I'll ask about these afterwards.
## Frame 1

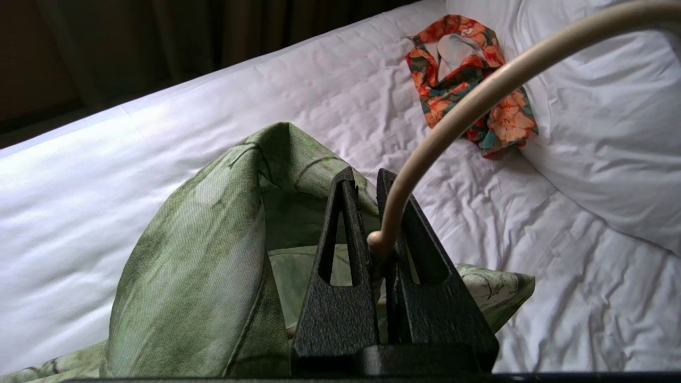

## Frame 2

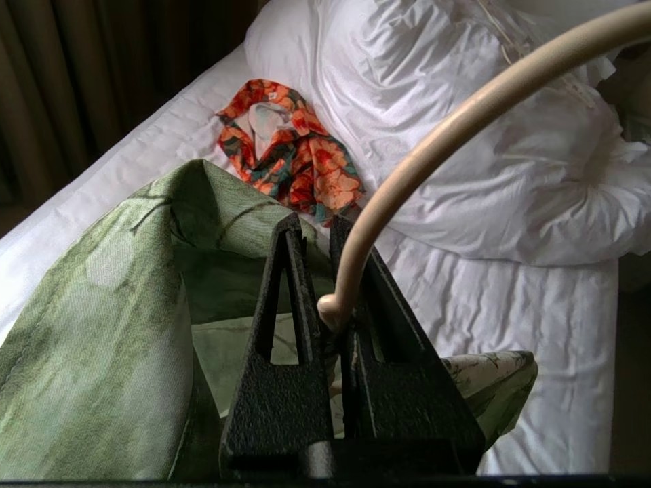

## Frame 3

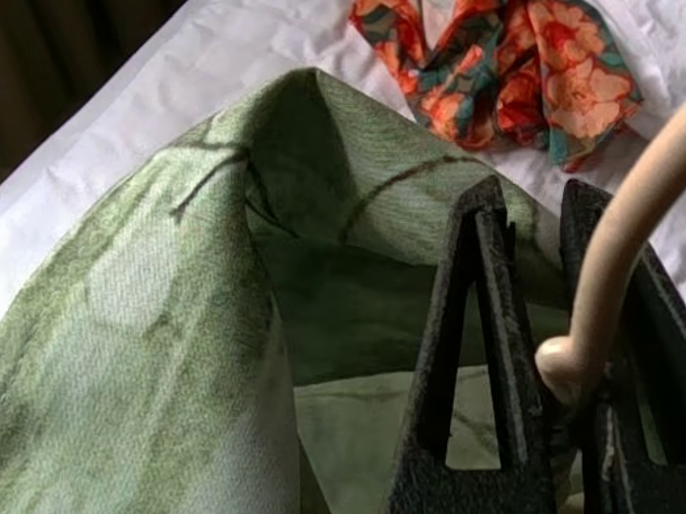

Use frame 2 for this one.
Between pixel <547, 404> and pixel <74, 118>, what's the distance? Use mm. 1674 mm.
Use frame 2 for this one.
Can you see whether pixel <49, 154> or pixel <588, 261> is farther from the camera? Pixel <49, 154>.
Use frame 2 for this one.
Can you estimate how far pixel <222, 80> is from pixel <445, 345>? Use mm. 916 mm.
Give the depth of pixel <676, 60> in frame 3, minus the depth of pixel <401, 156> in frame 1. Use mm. 129 mm.
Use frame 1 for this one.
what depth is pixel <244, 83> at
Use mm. 747 mm.
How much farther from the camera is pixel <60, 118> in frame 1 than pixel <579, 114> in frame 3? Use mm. 429 mm.
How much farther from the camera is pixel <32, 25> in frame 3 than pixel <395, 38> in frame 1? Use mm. 698 mm.
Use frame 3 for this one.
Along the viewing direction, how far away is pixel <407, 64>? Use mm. 1010 mm.
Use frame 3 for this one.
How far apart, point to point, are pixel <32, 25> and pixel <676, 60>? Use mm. 1246 mm.
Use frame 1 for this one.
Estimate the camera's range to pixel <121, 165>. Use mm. 571 mm.
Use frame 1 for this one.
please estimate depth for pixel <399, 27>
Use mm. 1012 mm.
